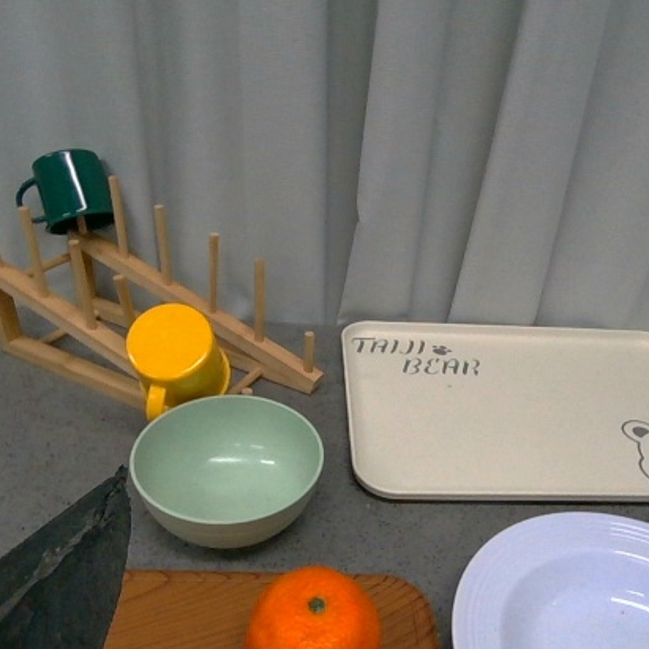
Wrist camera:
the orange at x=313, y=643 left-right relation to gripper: left
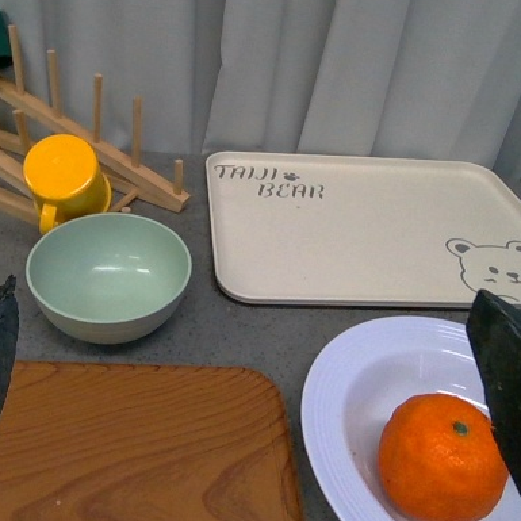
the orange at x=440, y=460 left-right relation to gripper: right
